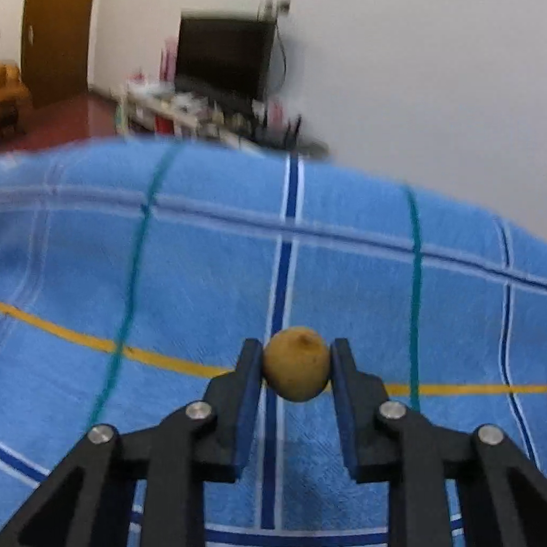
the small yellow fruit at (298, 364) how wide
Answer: 0.9 in
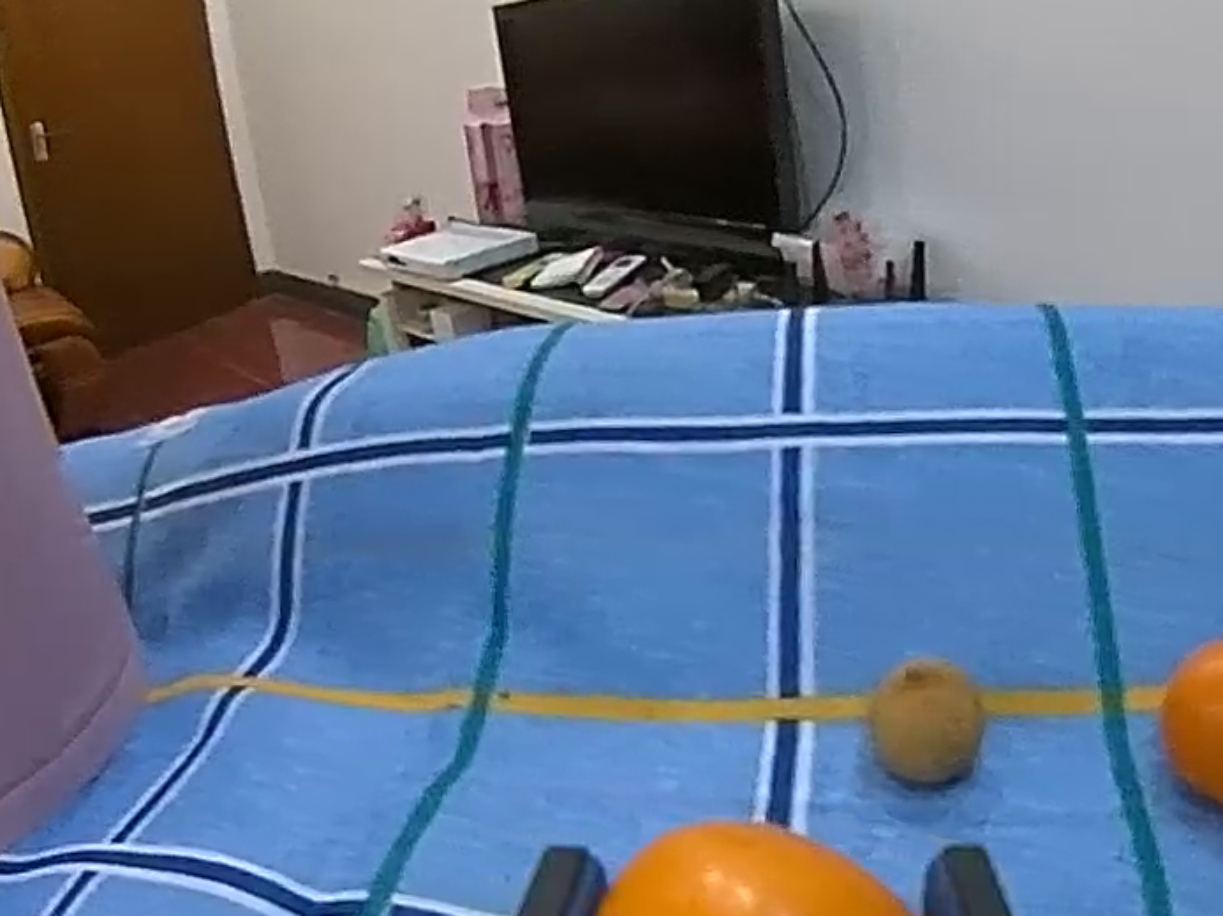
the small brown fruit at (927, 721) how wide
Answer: 1.1 in
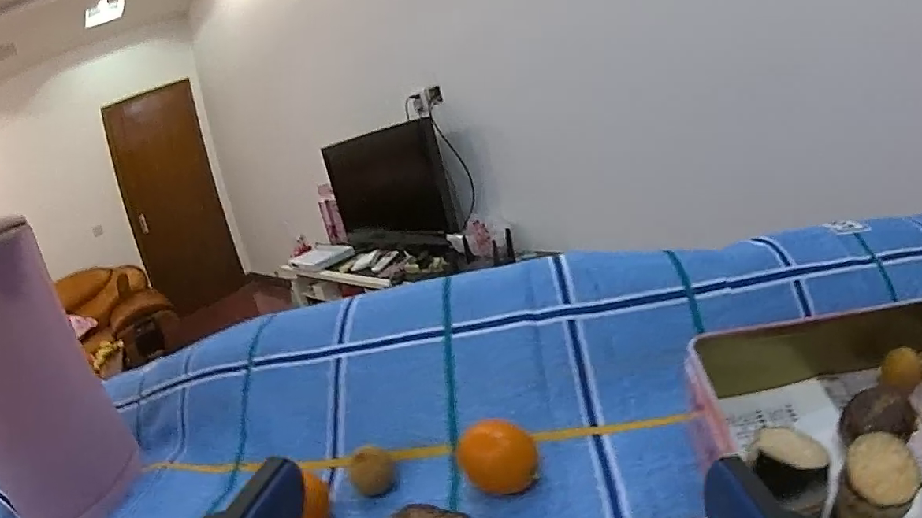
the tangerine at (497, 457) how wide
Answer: 1.6 in
